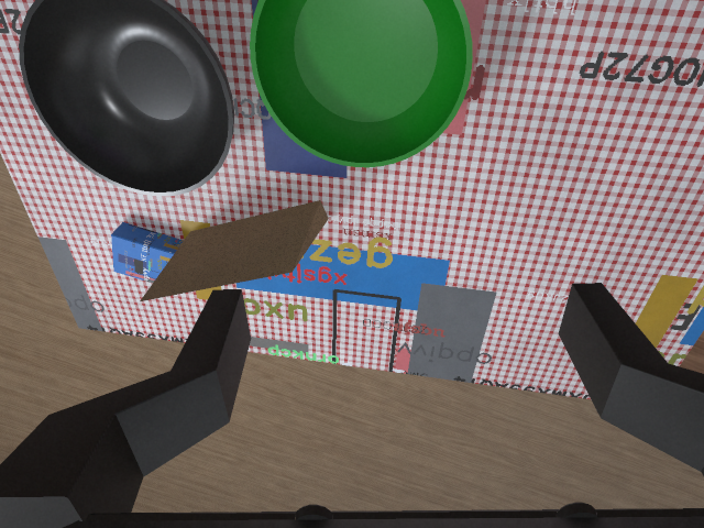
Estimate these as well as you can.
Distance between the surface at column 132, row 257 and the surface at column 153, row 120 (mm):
126
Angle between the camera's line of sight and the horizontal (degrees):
51
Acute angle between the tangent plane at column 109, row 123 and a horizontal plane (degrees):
41
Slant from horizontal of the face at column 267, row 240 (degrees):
90
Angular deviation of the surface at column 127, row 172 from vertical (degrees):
24
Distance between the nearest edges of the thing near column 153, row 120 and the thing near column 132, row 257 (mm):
70
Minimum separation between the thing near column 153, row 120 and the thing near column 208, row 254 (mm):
50
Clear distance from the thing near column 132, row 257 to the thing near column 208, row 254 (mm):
9
